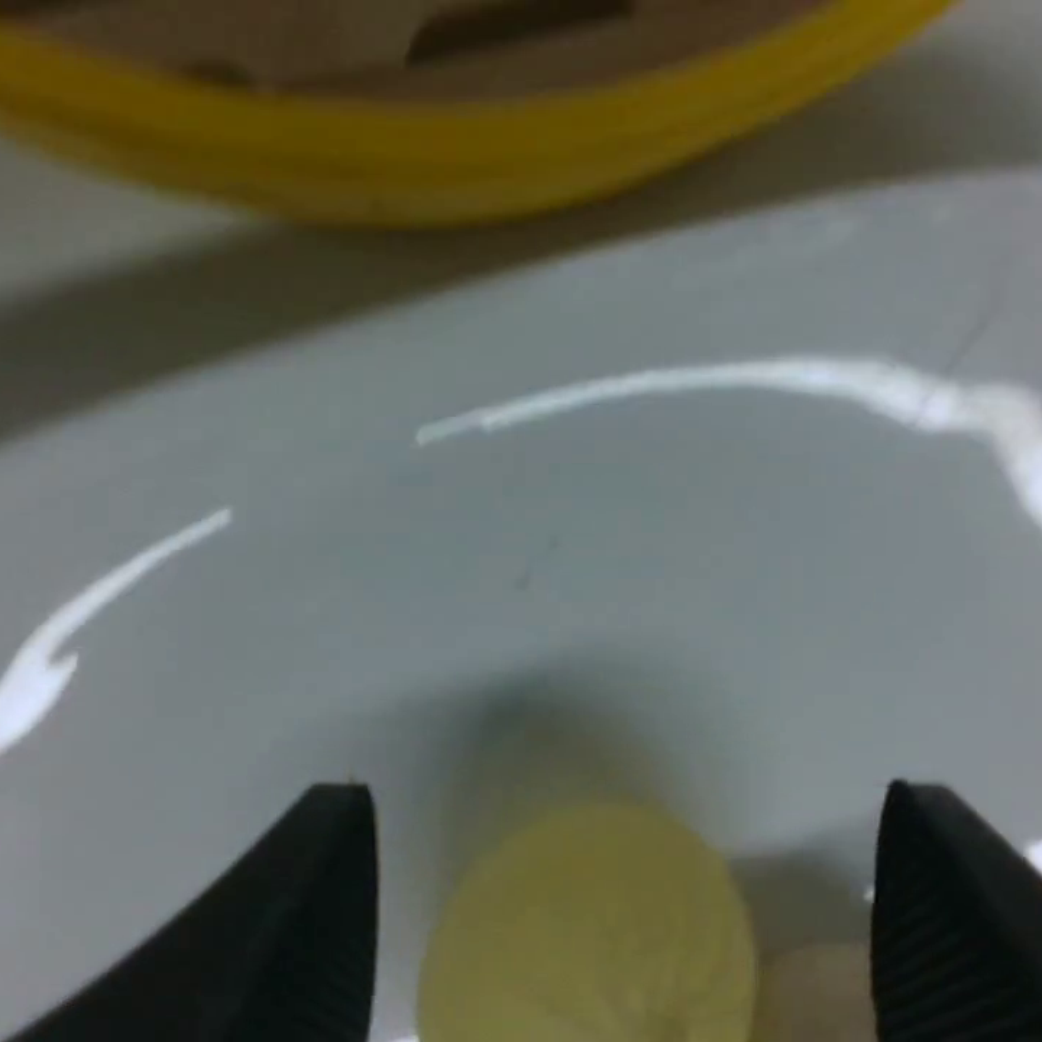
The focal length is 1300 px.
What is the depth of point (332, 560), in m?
0.204
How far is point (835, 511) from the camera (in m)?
0.214
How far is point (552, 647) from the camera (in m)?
0.213
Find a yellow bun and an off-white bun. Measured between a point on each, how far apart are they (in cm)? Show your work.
Yellow bun: pixel (588, 942), depth ≈ 18.7 cm
Off-white bun: pixel (812, 992), depth ≈ 21.4 cm
Difference in the image plane ≈ 4.0 cm
Depth difference = 21.4 − 18.7 = 2.7 cm
Distance = √(difference in the image plane² + depth difference²) = √(4.0² + 2.7²) = 4.8 cm
